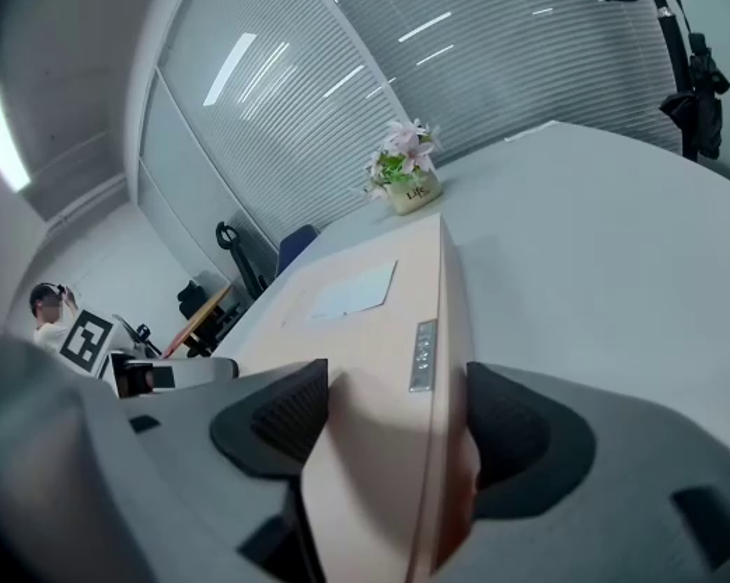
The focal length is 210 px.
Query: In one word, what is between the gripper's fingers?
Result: Box
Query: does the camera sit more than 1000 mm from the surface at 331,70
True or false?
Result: False.
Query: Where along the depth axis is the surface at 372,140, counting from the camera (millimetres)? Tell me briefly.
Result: About 655 mm.
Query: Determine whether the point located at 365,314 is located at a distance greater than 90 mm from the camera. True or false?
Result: True.
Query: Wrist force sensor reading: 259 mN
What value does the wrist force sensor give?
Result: The wrist force sensor reads 259 mN.
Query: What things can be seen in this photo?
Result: Gripper, pale pink box, potted flowers, table, person, black-and-white marker, blinds
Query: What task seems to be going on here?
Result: The gripper seems to be grasping a pale pink box-like object on a table.
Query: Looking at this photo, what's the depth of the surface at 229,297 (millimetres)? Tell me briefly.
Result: Somewhere near 2281 mm.
